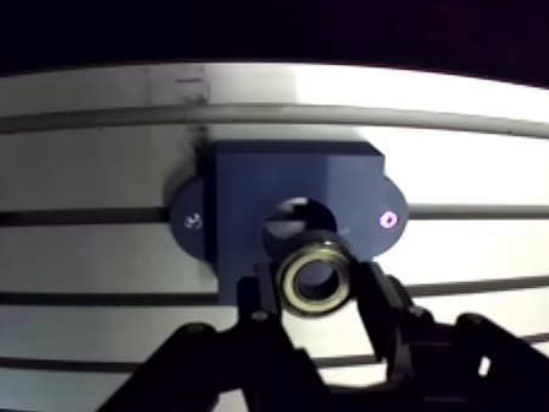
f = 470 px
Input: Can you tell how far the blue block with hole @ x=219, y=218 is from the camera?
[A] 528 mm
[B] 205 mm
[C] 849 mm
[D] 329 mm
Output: [B]
